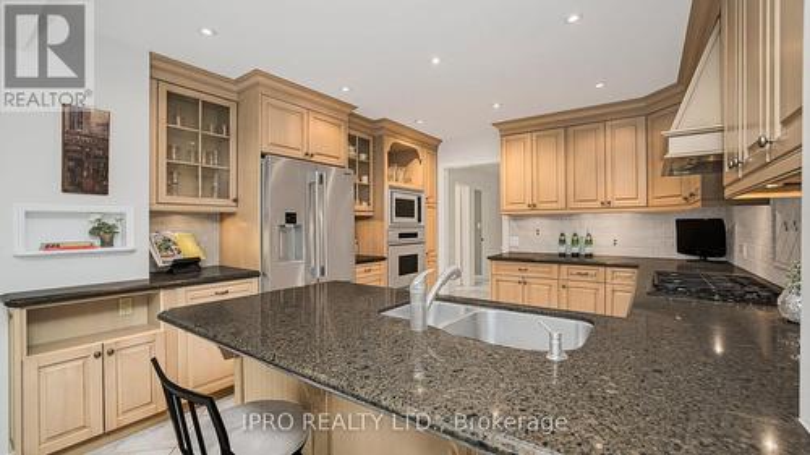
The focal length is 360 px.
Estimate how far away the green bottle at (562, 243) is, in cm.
398.2
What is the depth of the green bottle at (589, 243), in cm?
388.2
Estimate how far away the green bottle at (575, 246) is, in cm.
390.0
